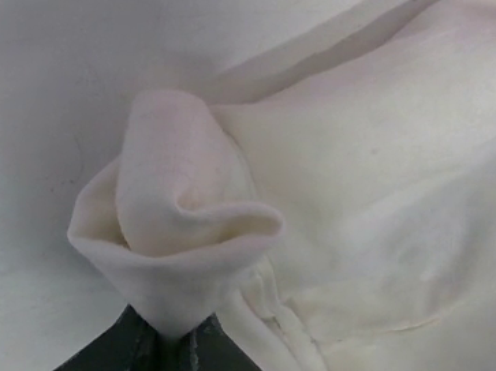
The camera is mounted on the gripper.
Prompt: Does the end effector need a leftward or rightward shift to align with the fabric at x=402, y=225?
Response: right

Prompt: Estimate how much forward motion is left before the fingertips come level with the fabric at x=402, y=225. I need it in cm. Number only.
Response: 1.8

